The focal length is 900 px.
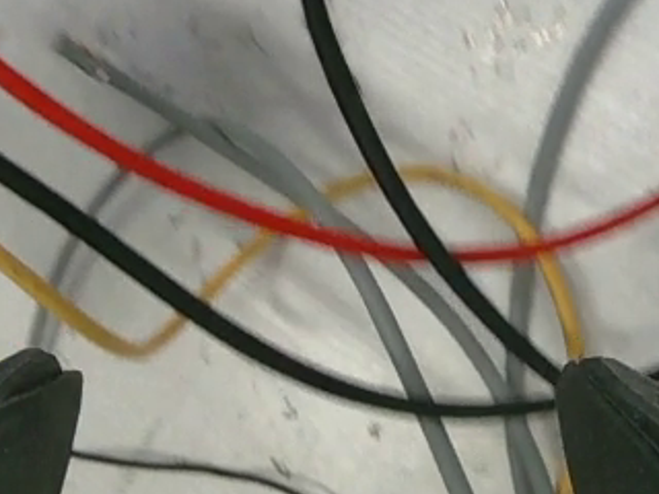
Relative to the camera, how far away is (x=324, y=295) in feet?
1.18

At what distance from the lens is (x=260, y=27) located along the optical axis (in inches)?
14.66

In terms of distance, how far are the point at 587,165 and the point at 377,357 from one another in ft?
0.35

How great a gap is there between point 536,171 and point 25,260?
240 millimetres

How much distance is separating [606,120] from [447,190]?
62 millimetres

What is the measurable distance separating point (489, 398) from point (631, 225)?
81 mm

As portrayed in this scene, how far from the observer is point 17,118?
1.389 ft

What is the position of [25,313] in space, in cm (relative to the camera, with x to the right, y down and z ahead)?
(-14.3, 3.2, 42.0)

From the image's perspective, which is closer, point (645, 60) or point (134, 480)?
point (645, 60)

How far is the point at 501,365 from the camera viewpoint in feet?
1.08

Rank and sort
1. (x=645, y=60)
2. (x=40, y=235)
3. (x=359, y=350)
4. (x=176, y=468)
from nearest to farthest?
(x=645, y=60)
(x=359, y=350)
(x=176, y=468)
(x=40, y=235)

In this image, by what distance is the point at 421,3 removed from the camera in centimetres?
34.4

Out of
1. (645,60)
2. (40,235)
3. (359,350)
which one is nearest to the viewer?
(645,60)

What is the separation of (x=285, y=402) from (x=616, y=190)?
6.04 inches

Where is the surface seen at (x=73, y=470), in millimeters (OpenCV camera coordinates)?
(-117, 102, 406)

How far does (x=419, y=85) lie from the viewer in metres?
0.34

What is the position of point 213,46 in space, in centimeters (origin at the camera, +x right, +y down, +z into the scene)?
(-4.9, -8.5, 38.1)

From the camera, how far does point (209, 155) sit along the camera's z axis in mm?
381

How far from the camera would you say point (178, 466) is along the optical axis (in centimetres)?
38.0

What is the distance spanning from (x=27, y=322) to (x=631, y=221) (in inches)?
10.74

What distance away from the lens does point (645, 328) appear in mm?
309

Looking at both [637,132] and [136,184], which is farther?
[136,184]

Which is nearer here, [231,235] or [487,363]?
[487,363]
